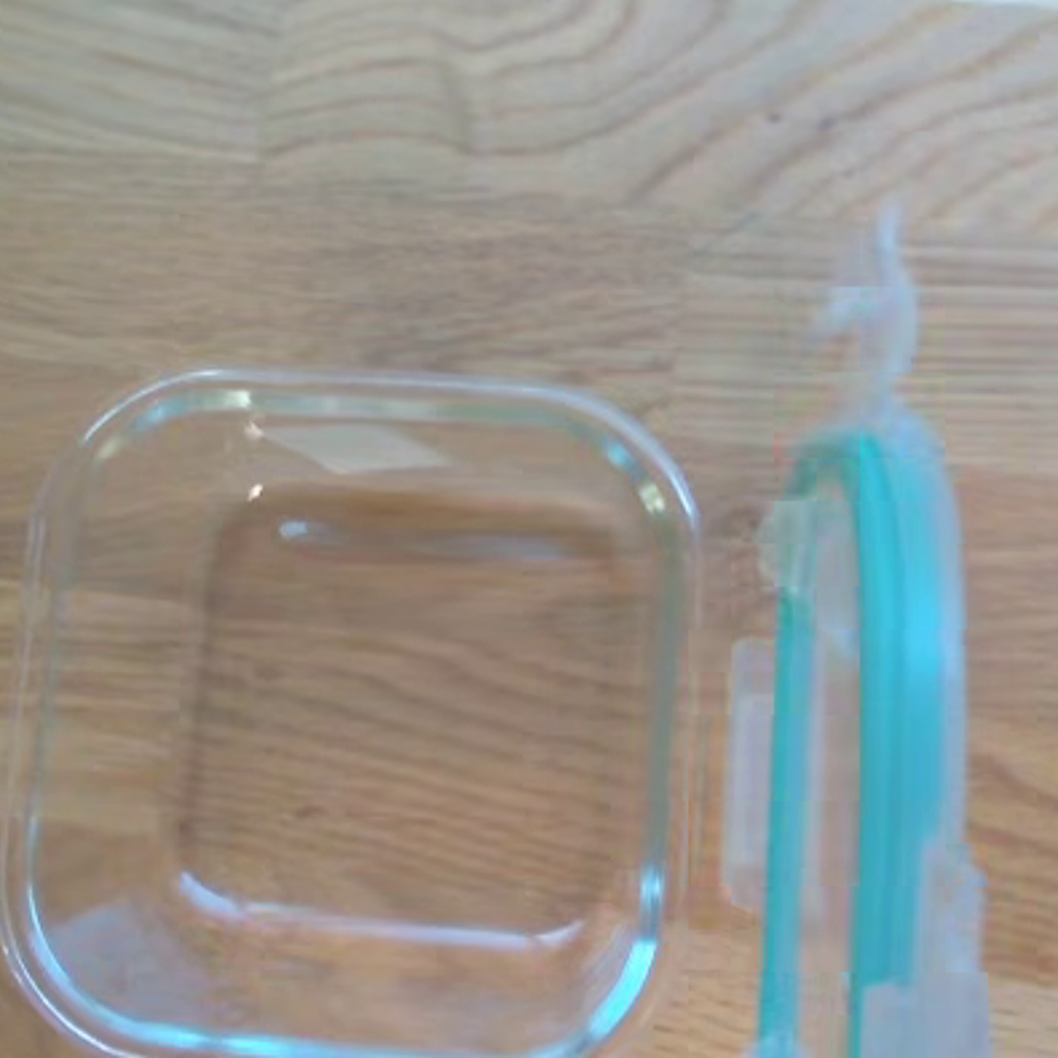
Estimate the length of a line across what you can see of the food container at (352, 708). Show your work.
Physical span: about 14.8 cm
Opposite edges: (17, 701), (680, 741)
Span in pixels = sqrt((680 - 17)^2 + (741 - 701)^2) = 664 px
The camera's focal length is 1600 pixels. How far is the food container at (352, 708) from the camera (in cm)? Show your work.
Distance from the camera = focal length * physical span / span in pixels = 1600 * 14.8 / 664 = 35.7 cm
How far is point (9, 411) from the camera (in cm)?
37.0
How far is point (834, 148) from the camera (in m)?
0.352
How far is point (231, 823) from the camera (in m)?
0.350
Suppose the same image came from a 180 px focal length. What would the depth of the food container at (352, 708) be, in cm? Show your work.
Distance from the camera = focal length * physical span / span in pixels = 180 * 14.8 / 664 = 4.0 cm
